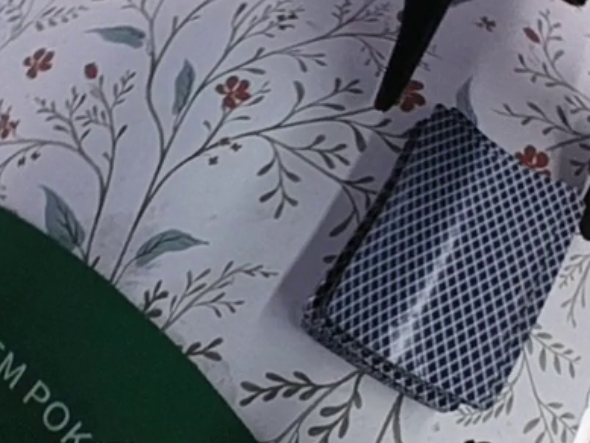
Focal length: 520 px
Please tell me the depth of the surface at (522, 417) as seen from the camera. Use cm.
roughly 16.7cm
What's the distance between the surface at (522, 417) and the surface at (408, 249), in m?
roughly 0.081m
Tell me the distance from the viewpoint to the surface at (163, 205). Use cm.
roughly 19.0cm
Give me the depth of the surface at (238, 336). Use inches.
roughly 6.8in
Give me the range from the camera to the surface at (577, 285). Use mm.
roughly 187mm
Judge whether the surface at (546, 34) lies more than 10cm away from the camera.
yes
